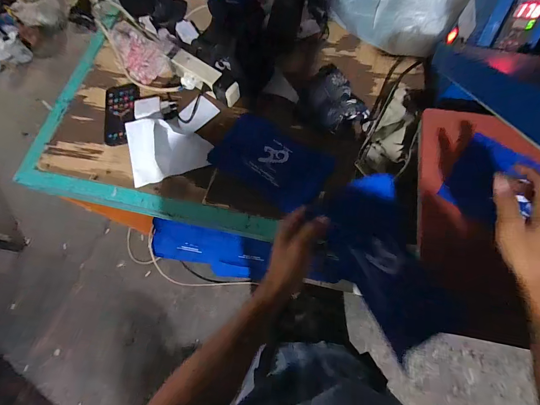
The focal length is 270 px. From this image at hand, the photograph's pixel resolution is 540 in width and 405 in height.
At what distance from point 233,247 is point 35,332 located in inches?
40.89

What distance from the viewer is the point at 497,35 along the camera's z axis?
45.4 cm

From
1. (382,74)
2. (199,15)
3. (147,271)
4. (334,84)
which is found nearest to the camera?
(334,84)

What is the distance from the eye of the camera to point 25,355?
4.110ft

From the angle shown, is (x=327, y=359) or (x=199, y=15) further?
(x=199, y=15)

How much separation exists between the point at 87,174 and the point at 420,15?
825mm

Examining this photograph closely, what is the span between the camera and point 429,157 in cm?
48.6

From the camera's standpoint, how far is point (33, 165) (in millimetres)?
647

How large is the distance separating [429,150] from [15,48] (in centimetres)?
274.7

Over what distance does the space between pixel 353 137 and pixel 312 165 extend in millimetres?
117

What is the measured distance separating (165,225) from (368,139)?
35.75 inches

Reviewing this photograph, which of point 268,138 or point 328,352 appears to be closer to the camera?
point 328,352

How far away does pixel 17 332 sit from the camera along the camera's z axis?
1.28 m

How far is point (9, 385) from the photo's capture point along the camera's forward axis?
3.857 feet

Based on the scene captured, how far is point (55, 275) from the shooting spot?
54.31 inches

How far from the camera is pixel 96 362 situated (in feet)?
4.17

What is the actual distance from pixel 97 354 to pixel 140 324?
22.4 centimetres

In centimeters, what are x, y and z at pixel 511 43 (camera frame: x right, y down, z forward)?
(40.2, -26.5, 45.1)

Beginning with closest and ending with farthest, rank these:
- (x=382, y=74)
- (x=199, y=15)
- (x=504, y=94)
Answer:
(x=504, y=94)
(x=382, y=74)
(x=199, y=15)

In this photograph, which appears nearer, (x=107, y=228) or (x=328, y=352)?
(x=328, y=352)

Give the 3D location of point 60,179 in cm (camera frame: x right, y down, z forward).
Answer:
(-48.7, -5.4, 63.7)

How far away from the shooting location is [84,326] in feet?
4.33

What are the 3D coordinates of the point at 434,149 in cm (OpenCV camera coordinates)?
(29.3, -9.4, 48.6)
